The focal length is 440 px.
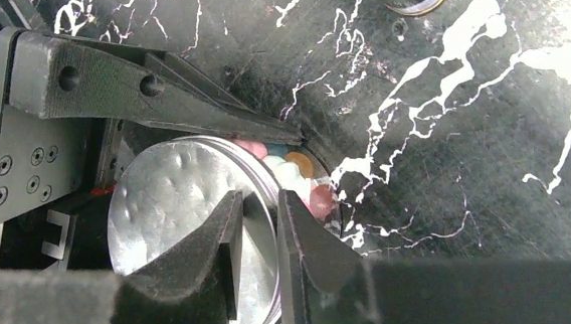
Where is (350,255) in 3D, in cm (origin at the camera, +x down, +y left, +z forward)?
(1.9, -1.3, 9.0)

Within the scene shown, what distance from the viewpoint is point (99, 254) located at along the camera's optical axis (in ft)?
0.668

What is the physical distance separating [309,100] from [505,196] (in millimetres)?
92

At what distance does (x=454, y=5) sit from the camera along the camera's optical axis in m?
0.171

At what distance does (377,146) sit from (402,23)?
53 mm

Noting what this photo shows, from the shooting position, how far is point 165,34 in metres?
0.246

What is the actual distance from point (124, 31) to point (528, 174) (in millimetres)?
230

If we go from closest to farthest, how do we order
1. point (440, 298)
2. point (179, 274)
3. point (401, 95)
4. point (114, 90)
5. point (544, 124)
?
1. point (440, 298)
2. point (179, 274)
3. point (114, 90)
4. point (544, 124)
5. point (401, 95)

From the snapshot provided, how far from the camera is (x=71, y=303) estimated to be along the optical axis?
0.105 feet

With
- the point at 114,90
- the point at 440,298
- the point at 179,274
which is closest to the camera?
the point at 440,298

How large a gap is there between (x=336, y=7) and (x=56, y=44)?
0.400 feet

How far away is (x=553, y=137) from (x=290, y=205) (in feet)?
0.343

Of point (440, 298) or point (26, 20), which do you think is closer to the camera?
point (440, 298)

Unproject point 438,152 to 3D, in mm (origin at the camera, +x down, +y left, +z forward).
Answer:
(-4, -63, 181)

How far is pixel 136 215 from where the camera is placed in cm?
17.4

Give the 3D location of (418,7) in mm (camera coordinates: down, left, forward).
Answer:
(-61, -53, 172)

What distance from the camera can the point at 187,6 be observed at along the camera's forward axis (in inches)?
9.29

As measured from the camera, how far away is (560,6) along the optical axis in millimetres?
155

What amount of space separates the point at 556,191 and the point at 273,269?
0.350 ft

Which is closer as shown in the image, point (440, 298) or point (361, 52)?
point (440, 298)

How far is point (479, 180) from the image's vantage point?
0.575 feet

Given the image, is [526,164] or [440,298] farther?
[526,164]

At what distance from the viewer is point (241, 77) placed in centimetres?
22.4
